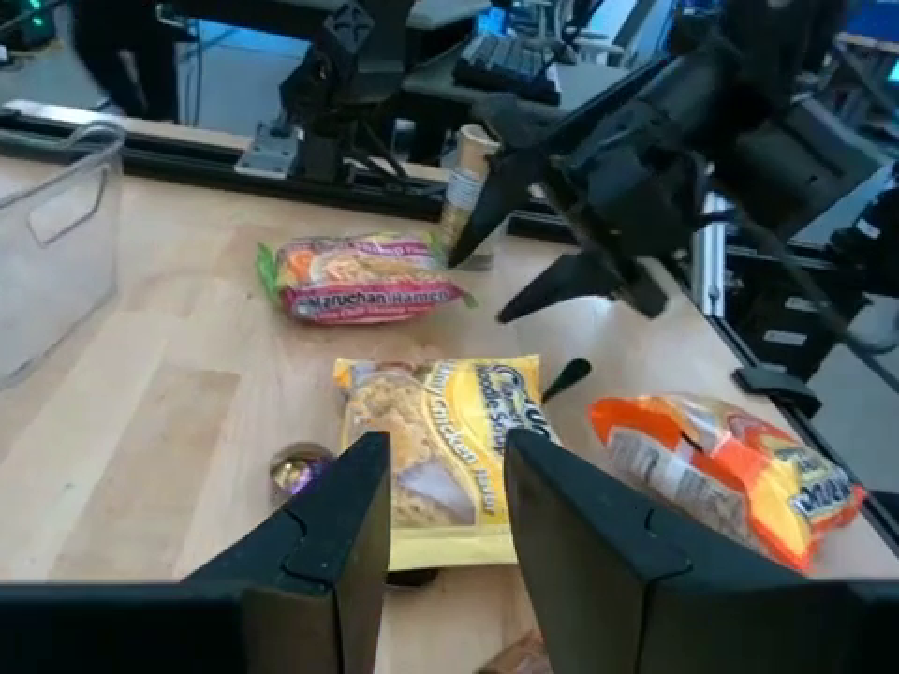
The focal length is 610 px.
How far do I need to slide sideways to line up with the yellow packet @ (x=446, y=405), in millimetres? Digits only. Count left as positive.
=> -19
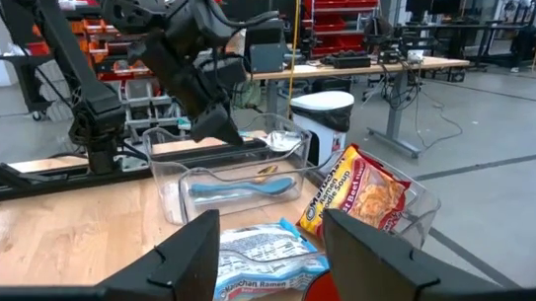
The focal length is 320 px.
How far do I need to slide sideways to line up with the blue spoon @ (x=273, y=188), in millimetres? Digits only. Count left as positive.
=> -44
